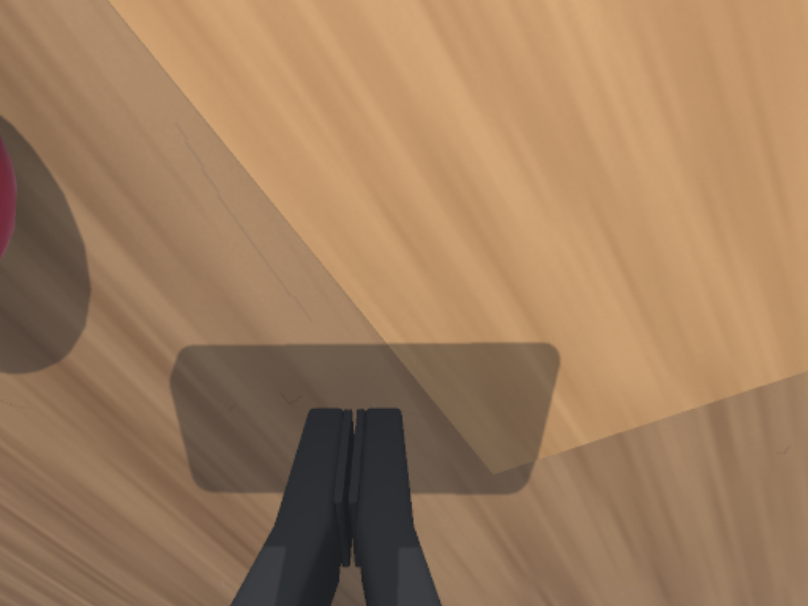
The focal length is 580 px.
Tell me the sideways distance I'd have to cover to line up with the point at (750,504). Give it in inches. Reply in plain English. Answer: Roughly 3.7 inches to the right for the point at (750,504).
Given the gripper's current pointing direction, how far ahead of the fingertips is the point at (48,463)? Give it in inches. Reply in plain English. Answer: About 0.8 inches along the axis.
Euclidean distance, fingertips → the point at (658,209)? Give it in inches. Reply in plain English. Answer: I'd put it at 2.7 inches.
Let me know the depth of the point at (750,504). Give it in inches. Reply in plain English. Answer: Its depth is about 5.6 inches.
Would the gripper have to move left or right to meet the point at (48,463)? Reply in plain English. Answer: I'm going with left.
